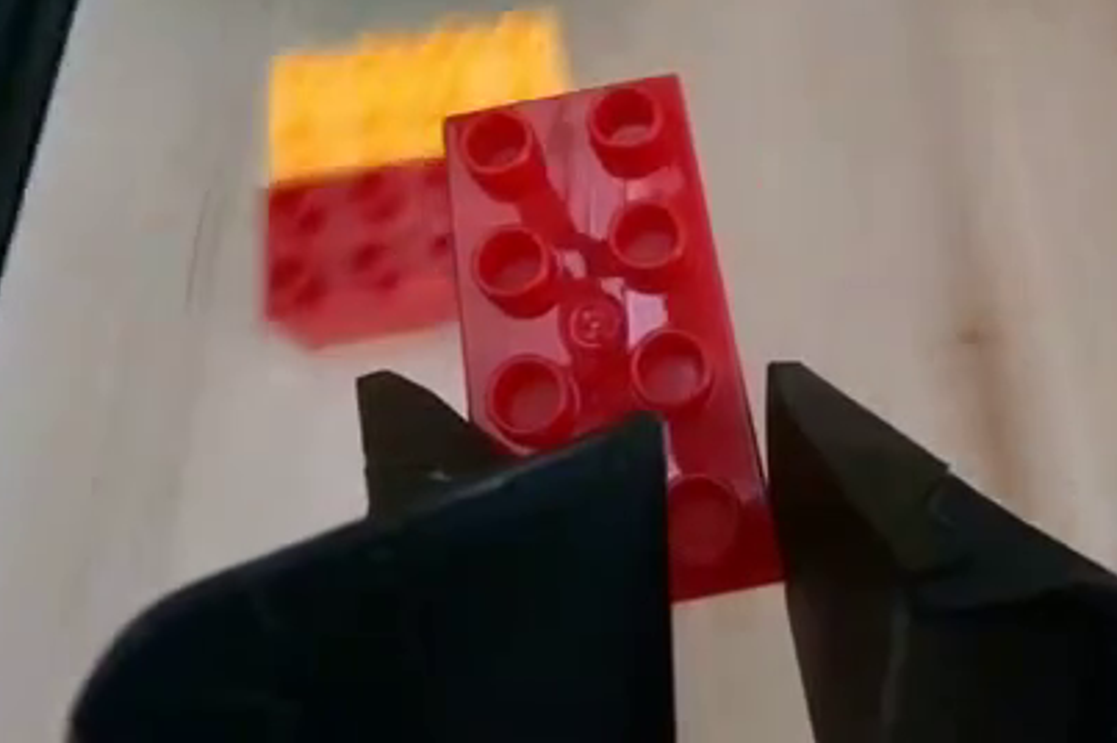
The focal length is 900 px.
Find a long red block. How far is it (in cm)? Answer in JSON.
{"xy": [356, 284], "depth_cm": 18.0}
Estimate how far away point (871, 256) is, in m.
0.200
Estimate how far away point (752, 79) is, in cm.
22.0
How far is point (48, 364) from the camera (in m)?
0.197
